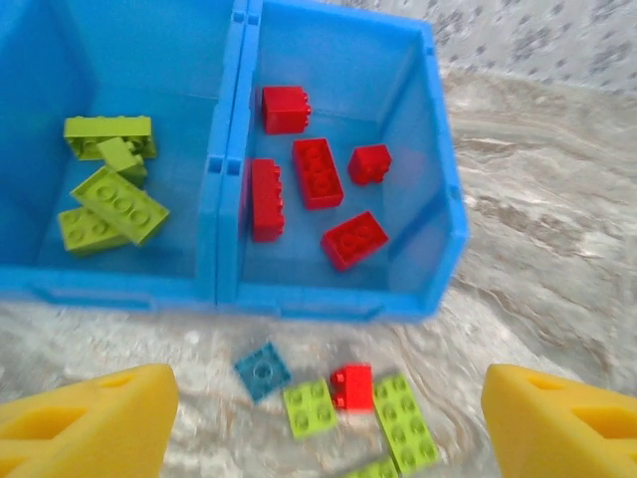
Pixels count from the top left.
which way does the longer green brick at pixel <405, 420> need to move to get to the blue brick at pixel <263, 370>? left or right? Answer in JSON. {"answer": "left"}
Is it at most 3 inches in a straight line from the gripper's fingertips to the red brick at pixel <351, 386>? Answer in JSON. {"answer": false}
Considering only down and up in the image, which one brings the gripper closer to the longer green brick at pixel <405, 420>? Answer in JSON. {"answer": "down"}
